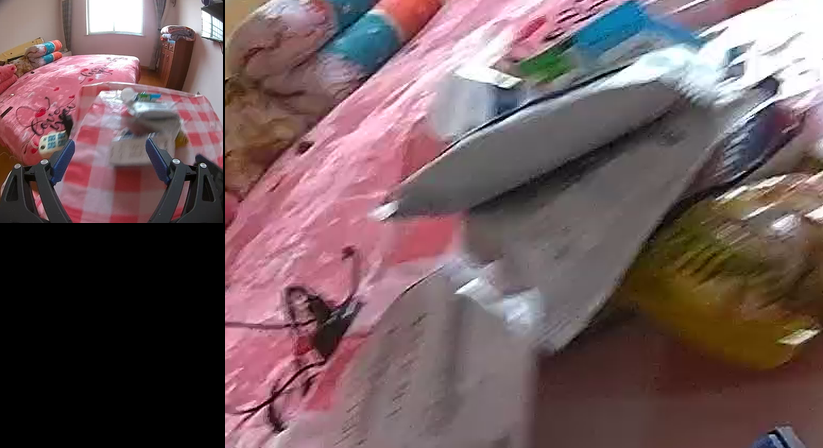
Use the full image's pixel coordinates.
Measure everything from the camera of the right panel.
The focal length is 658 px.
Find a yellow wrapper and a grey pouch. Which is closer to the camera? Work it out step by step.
Yellow wrapper: at (764, 267), depth: about 15.9 cm
Grey pouch: at (551, 135), depth: about 21.2 cm
Depths: 15.9 < 21.2
Closer: yellow wrapper
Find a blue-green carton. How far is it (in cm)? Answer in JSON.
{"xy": [604, 39], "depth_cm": 26.6}
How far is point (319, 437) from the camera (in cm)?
33.1
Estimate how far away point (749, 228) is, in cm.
16.7
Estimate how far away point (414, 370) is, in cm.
16.7
